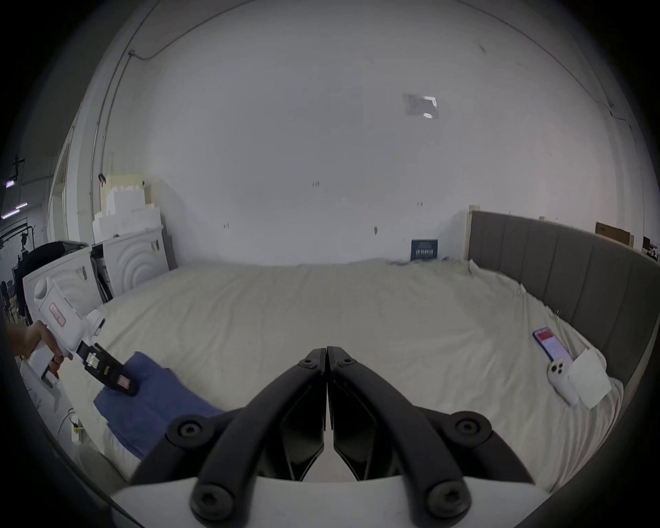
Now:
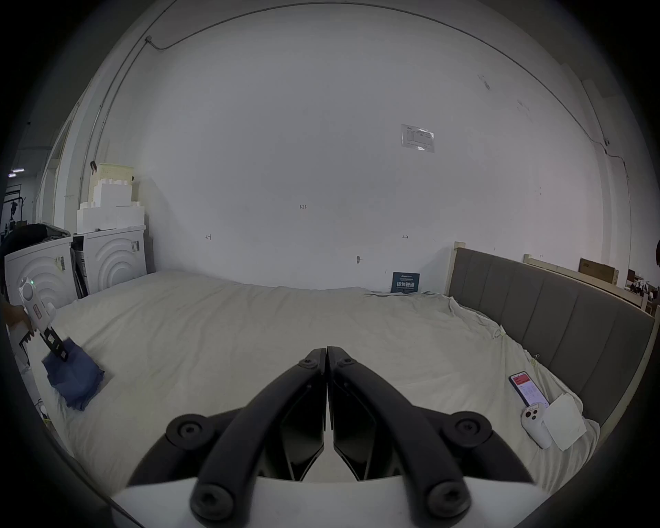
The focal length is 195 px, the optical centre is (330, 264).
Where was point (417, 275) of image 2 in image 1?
[435, 242]
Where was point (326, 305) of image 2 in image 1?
[348, 276]
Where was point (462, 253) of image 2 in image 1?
[477, 216]
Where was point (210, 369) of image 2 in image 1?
[241, 343]
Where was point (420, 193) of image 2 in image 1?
[429, 160]
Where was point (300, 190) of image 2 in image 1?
[311, 168]
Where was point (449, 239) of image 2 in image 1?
[463, 203]
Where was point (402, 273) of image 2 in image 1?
[420, 241]
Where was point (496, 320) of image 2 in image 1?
[516, 279]
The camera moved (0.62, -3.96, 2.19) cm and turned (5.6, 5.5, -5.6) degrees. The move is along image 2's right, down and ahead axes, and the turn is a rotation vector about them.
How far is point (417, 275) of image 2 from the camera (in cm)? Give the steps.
Same point in image 1: (435, 242)
Lens distortion: too large to triangulate
Depth ≈ 112.7 cm
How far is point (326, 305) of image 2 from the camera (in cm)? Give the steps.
Same point in image 1: (348, 276)
Lens distortion: small
With the camera's turn undone = (348, 276) rotated by (-5.6, -5.5, 5.6) degrees = (327, 296)
Disparity in y = 296 − 305 = -9 px, too small to triangulate
Depth ≈ 86.0 cm
